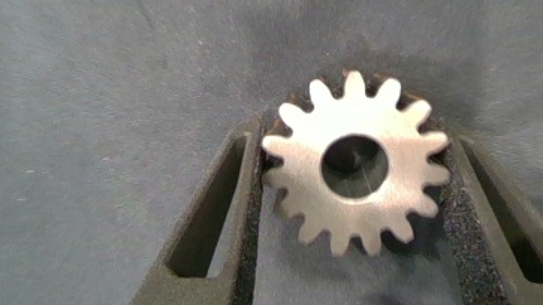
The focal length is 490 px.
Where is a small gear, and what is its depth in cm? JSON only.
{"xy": [356, 172], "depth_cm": 12.8}
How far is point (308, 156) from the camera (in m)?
0.114
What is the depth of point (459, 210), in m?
0.103
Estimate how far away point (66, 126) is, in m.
0.139
